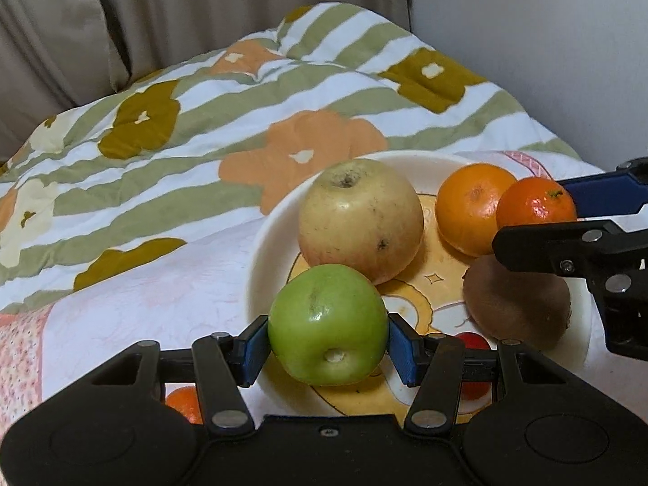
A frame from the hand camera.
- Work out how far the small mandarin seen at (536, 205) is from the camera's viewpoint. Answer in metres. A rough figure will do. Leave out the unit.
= 0.11
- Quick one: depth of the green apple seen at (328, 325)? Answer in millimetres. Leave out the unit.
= 121
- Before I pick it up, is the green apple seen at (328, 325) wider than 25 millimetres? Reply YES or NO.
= YES
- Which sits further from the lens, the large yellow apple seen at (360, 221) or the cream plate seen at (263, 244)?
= cream plate
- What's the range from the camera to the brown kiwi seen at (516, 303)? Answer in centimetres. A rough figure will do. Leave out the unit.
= 15
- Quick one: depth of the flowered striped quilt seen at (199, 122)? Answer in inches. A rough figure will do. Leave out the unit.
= 25
